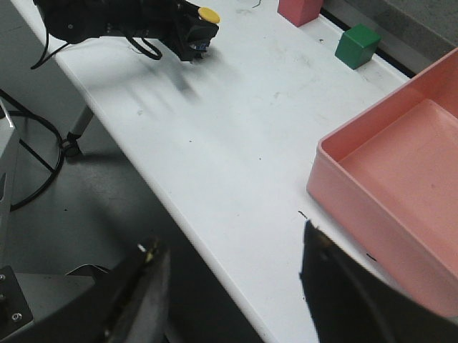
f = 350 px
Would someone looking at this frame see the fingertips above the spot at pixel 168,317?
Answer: Yes.
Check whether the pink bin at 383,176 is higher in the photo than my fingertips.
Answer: Yes.
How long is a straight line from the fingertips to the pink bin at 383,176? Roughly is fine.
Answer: 44 centimetres.
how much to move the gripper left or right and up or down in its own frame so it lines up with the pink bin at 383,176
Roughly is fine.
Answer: Right 22 centimetres; down 12 centimetres.
